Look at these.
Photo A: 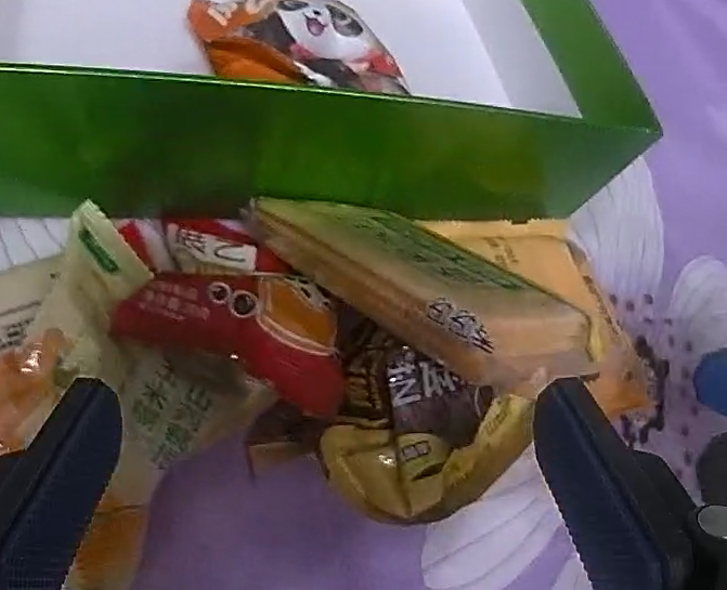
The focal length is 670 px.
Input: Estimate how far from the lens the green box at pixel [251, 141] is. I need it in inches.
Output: 7.4 inches
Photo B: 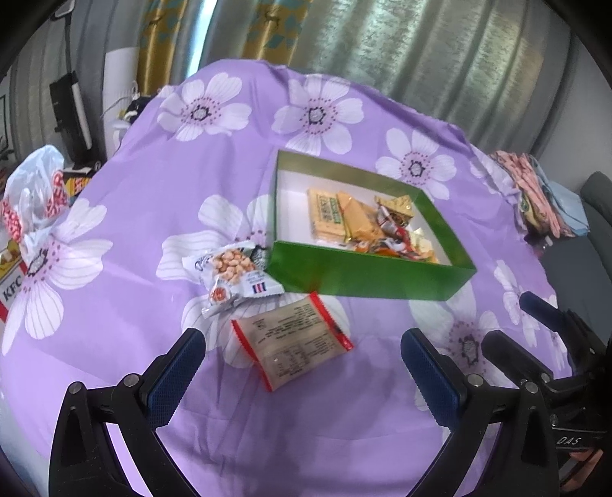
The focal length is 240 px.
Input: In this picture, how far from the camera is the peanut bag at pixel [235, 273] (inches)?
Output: 7.5 inches
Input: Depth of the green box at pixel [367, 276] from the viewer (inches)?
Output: 9.2 inches
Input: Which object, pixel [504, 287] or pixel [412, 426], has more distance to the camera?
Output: Pixel [504, 287]
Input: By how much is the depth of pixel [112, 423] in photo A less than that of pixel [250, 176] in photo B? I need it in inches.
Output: 10.4 inches
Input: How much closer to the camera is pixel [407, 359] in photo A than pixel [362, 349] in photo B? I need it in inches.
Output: 1.9 inches
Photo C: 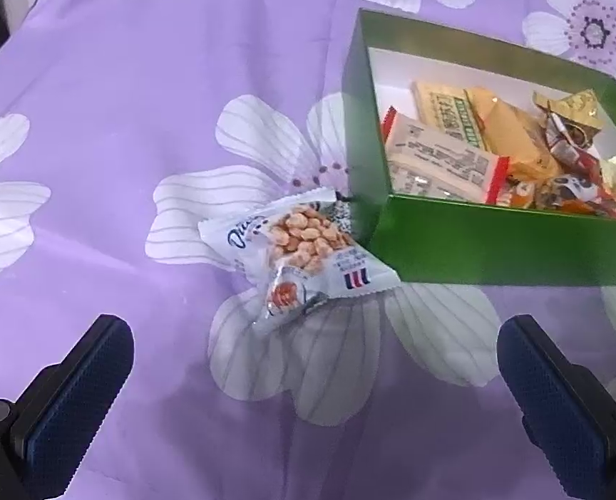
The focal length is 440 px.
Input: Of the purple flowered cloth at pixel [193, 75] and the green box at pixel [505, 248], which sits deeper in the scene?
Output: The purple flowered cloth
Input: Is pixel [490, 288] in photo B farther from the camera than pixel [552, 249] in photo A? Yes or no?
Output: Yes
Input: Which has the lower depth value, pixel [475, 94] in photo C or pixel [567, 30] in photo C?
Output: Pixel [475, 94] in photo C
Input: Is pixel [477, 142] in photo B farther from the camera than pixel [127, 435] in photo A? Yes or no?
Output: Yes
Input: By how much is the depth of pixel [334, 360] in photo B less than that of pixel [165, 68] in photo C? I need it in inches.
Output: 4.4 inches
